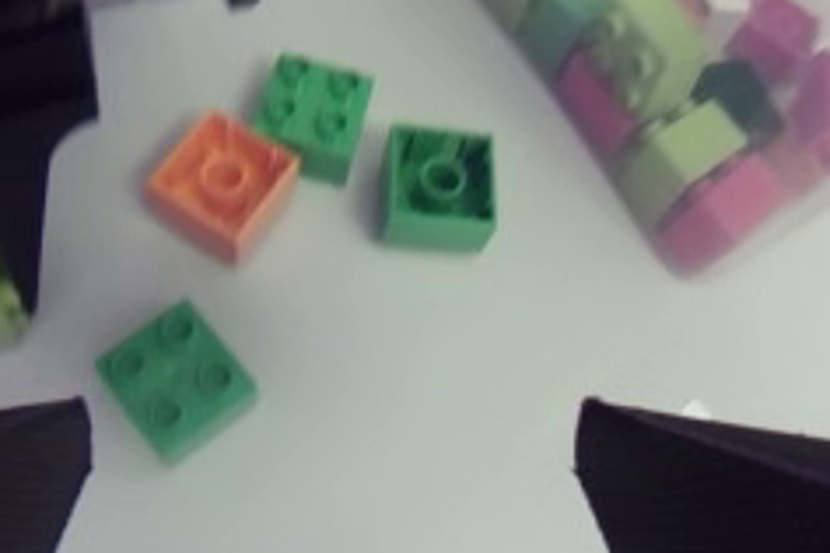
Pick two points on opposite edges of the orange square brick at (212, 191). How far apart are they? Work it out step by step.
Real size ≈ 3.6 cm
Edge pixels: (182, 232), (256, 134)
Size in pixels = √((256 - 182)² + (232 - 134)²) = 123 px
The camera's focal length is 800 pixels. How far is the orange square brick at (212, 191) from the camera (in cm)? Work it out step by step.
Depth = focal length × real size / size in pixels = 800 × 3.6 / 123 = 23.4 cm
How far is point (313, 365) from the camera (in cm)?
22.5
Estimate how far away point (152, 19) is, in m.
0.27
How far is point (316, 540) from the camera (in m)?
0.20
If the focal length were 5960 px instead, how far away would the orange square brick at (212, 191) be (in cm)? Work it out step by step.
Depth = focal length × real size / size in pixels = 5960 × 3.6 / 123 = 174.4 cm
